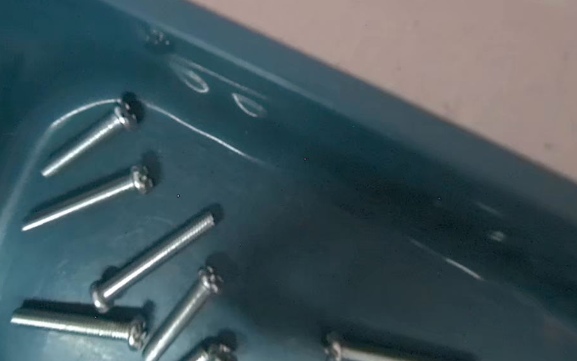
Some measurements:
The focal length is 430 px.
The camera is separated from the spot at (x=460, y=321) by 132mm.
The spot at (x=280, y=3) and the screws at (x=153, y=260) are 80mm apart.
Between the spot at (x=41, y=83) and the spot at (x=152, y=273), the distance is 62mm.
